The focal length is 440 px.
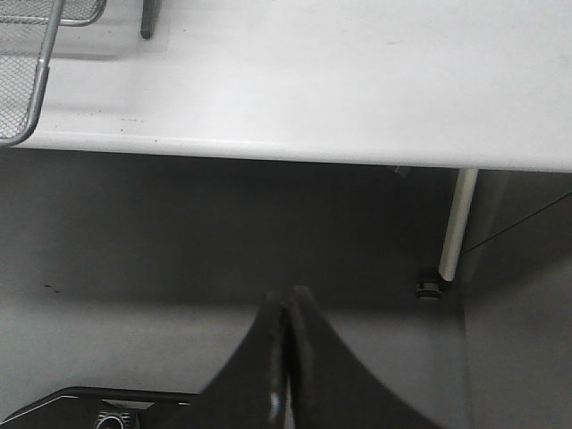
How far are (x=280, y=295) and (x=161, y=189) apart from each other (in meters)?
1.087

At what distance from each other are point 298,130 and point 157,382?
82.1cm

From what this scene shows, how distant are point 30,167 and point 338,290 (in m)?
0.855

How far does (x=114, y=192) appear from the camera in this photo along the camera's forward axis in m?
1.141

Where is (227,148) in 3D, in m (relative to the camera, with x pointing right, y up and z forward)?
(-0.051, 0.051, 0.402)

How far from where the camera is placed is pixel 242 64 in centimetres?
42.9

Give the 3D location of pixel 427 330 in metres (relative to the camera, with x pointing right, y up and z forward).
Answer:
(0.340, -0.297, 1.043)

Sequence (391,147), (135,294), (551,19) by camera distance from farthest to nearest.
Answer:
(135,294), (551,19), (391,147)

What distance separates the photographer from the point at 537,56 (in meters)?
0.444

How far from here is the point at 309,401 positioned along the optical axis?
0.217 feet

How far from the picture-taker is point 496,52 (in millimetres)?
443

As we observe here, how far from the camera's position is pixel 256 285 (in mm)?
1079

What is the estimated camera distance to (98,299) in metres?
1.064

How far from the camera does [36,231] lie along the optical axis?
1.112 meters

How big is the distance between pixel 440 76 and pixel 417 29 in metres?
0.058

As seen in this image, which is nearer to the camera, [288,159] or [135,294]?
[288,159]

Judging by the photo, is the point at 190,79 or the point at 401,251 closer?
the point at 190,79

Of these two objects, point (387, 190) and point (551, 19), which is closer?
point (551, 19)

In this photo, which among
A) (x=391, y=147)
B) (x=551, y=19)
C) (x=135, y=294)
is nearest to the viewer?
(x=391, y=147)

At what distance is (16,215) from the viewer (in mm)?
1123

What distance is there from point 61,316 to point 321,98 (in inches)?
36.22

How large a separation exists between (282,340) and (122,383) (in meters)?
1.057

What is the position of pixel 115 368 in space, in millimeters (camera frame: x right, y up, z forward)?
(-383, -376, 1015)
